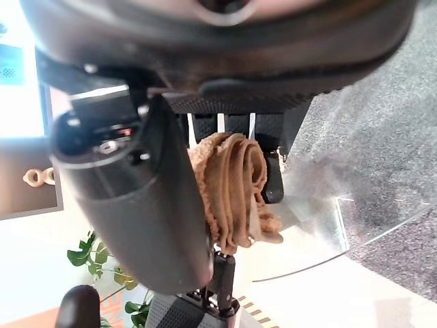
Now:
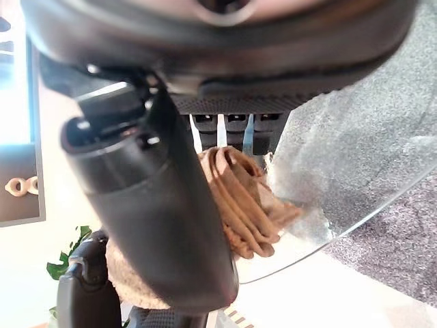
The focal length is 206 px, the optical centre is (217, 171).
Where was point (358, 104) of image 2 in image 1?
[373, 103]
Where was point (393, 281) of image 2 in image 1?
[400, 278]
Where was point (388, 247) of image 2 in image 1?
[397, 245]
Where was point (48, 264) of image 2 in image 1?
[69, 251]
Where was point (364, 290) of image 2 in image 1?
[371, 285]
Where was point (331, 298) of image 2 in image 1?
[338, 290]
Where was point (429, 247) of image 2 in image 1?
out of view
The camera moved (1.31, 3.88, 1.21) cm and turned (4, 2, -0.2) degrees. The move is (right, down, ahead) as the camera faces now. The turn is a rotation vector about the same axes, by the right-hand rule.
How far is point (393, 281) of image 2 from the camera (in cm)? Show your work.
Same point in image 1: (400, 278)
Lens distortion: small
Without the rotation = (400, 278) rotated by (-4, -2, 0.2) degrees = (394, 294)
Shift in y = 294 − 281 = 13 px
Pixels from centre = 294 − 171 = 123 px
Depth = (focal length × move down − pixels from centre × move ahead) ÷ shift = (206 × 3.88 − 123 × 1.21) ÷ 13 = (799.28 − 148.83) ÷ 13 = 650.45 ÷ 13 = 50.0 cm
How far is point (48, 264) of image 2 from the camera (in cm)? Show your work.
Same point in image 1: (69, 251)
Lens distortion: small
Without the rotation = (69, 251) rotated by (-4, -2, 0.2) degrees = (53, 270)
Shift in y = 270 − 264 = 6 px, too small to triangulate
Depth ≈ 116.4 cm
